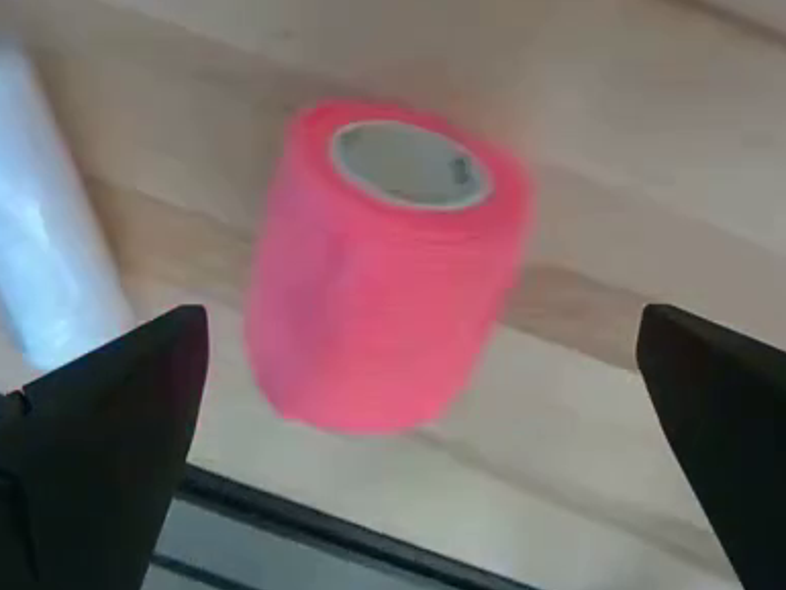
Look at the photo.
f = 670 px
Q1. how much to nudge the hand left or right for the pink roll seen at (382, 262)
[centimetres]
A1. 1.0 left

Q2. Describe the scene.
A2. A bright pink roll with a pale hollow core stands on a light wooden surface, between two dark gripper fingers. A shiny white or clear cylindrical object is at the left edge. A dark strip borders a grey area at the bottom.

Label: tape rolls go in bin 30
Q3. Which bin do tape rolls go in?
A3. Bin 30

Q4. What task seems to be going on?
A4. Picking up the pink roll

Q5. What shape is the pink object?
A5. It is a cylinder with a hollow core.

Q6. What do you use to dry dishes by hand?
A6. A dish towel

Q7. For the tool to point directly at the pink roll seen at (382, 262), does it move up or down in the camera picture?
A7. up

